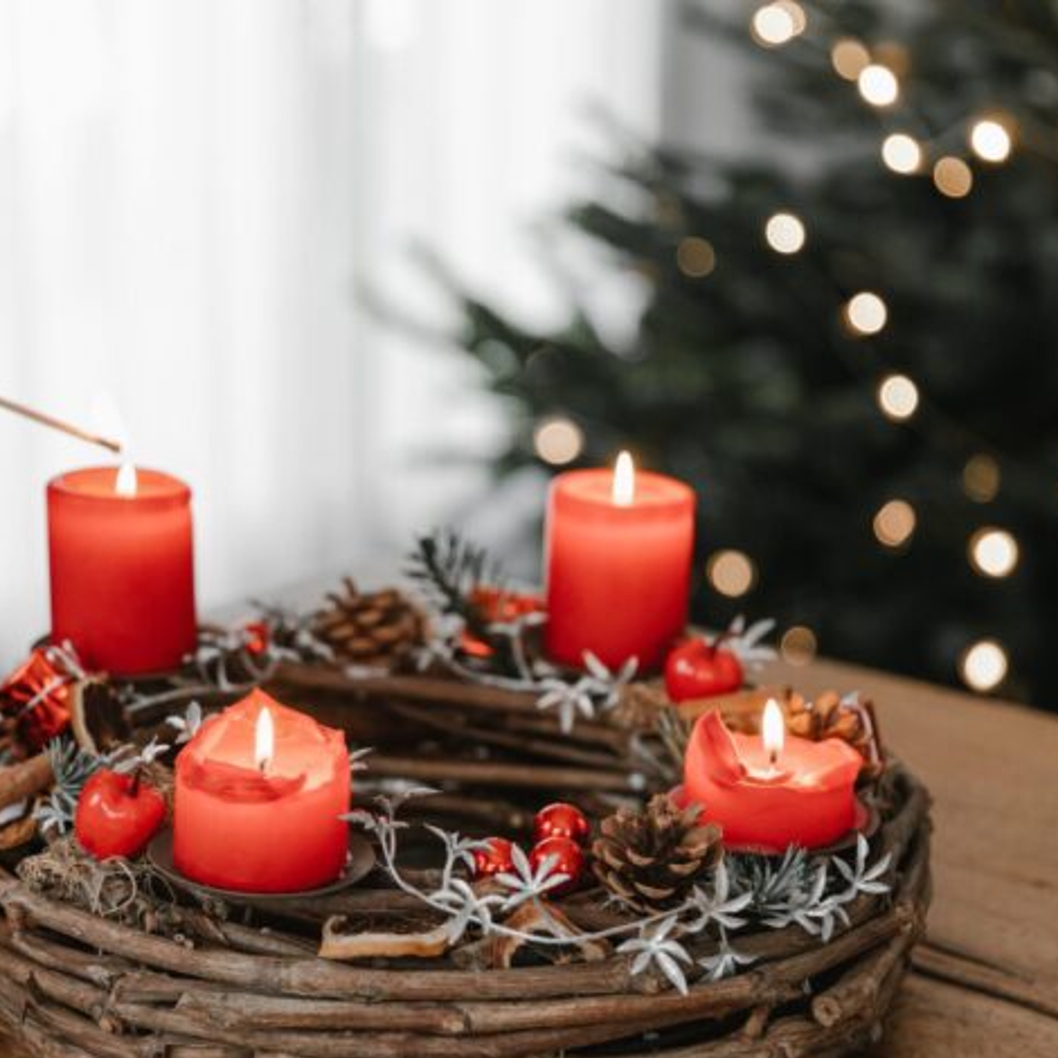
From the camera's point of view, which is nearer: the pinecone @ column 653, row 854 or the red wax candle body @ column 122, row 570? the pinecone
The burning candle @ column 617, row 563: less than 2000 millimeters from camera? yes
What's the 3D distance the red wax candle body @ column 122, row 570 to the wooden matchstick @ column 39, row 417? 78 millimeters
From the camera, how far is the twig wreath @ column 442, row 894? 959 millimeters
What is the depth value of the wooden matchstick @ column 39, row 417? 1065 millimeters
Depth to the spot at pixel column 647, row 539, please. 1148 millimeters
